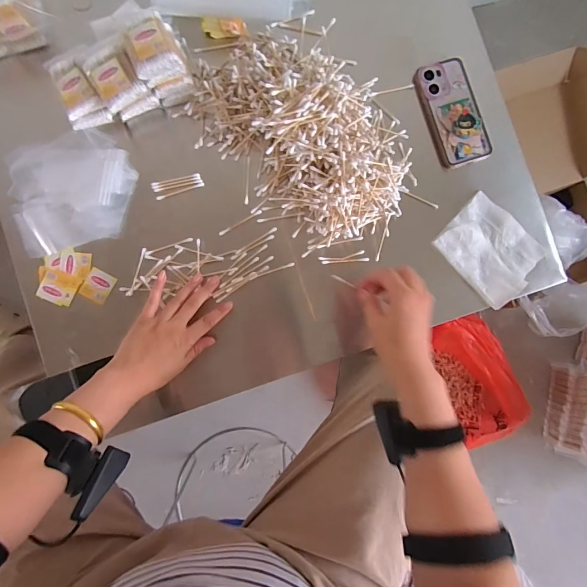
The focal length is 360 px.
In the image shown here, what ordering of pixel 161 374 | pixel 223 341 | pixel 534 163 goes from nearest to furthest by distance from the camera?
1. pixel 161 374
2. pixel 223 341
3. pixel 534 163

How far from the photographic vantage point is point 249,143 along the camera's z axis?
528 millimetres

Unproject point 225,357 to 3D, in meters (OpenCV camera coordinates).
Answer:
(-0.166, 0.155, 0.868)

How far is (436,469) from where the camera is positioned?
1.118 ft

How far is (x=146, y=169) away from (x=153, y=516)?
0.816 metres

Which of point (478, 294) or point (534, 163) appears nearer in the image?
point (478, 294)

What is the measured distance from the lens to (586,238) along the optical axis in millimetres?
824

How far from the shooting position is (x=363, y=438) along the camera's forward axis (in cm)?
45.6

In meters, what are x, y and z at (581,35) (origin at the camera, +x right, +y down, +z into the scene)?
(0.974, -0.871, 1.207)

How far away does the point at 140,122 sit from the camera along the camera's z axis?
0.538 metres

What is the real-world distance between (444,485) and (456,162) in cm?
44.7

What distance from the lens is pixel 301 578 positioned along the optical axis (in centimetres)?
39.6

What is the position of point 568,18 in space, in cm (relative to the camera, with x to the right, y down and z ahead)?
(90.0, -90.0, 116.7)

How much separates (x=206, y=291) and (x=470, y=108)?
48.2 cm

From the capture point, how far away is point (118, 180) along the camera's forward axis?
512 millimetres

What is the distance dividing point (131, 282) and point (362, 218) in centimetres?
34.4

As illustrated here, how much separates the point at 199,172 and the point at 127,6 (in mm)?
239

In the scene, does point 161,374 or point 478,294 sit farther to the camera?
point 478,294

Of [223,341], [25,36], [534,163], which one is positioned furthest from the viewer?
[534,163]

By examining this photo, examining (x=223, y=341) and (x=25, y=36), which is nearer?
(x=25, y=36)

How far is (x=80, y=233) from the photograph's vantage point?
50.6 cm

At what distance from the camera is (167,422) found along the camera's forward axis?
35.19 inches

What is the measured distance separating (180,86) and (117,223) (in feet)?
0.700
